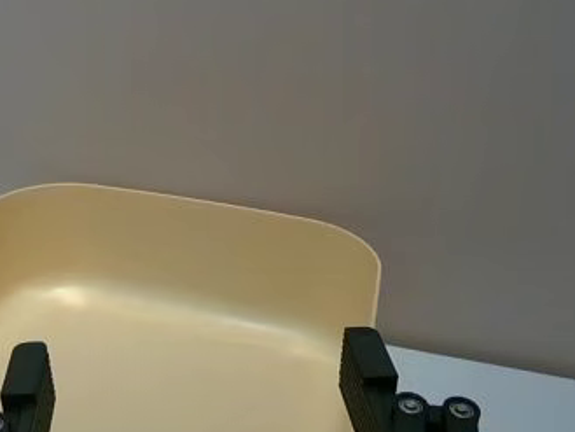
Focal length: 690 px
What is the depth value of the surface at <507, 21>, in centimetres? Roughly 37.7 cm
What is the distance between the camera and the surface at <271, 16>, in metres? Roughly 0.390 m
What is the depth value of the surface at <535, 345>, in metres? Roughly 0.460 m
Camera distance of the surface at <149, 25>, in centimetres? Roughly 40.0 cm
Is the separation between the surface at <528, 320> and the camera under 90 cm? Yes
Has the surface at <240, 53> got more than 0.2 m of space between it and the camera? Yes
